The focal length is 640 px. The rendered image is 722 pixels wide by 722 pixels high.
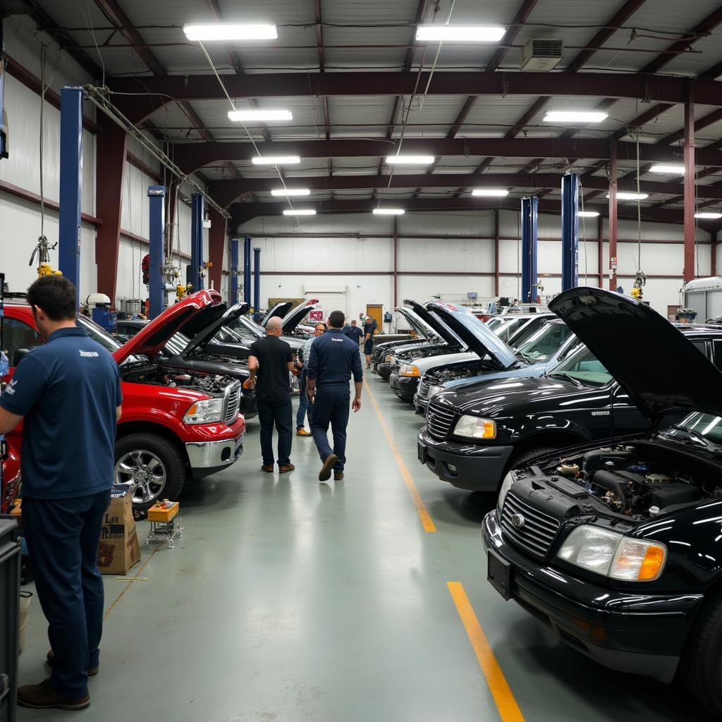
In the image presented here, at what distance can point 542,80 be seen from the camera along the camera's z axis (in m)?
14.7

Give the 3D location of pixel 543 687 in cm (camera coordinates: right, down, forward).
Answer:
(84, 151, 295)

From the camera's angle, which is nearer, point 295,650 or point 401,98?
point 295,650

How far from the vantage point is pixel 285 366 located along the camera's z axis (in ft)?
23.0

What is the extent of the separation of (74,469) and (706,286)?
17.9 metres

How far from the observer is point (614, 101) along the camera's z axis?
17.1m

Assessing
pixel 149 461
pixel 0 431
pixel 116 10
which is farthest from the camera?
pixel 116 10

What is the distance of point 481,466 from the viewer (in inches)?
200

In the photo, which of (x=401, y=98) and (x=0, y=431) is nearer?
(x=0, y=431)

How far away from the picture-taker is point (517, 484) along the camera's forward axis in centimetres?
338

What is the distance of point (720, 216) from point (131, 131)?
27.8 meters

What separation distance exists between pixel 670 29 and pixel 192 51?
9.85 metres

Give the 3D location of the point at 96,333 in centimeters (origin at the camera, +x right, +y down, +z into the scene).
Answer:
(-256, -27, 621)

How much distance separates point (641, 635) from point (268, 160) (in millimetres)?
19140

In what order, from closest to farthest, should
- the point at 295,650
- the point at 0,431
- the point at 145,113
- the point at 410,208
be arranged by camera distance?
the point at 0,431 < the point at 295,650 < the point at 145,113 < the point at 410,208

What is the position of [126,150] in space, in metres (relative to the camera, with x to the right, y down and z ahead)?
(-6.05, -5.44, 16.53)

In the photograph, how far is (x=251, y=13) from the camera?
12023 millimetres

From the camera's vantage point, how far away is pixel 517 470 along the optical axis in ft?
12.2

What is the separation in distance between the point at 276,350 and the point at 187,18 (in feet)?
28.6

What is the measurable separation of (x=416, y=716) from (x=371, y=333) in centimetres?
2180

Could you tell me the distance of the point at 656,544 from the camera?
8.40 ft

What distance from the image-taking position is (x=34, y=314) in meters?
2.71

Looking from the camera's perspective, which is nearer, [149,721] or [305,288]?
[149,721]
